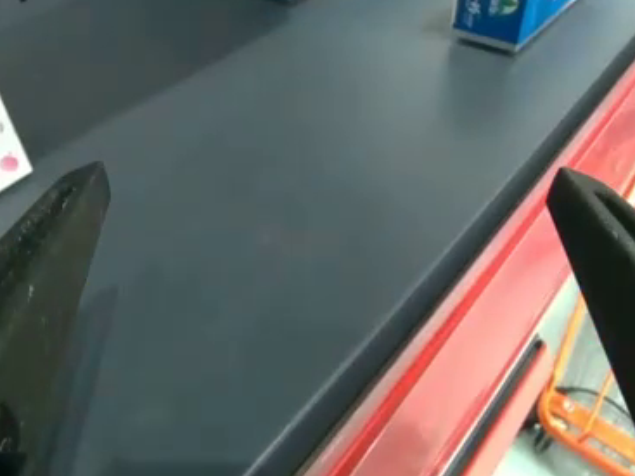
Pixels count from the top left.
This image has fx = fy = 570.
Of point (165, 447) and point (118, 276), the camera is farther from point (118, 276).
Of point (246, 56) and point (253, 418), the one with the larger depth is point (246, 56).
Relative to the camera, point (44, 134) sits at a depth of 23 cm.
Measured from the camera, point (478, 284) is 18 cm away.
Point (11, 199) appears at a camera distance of 20 cm.
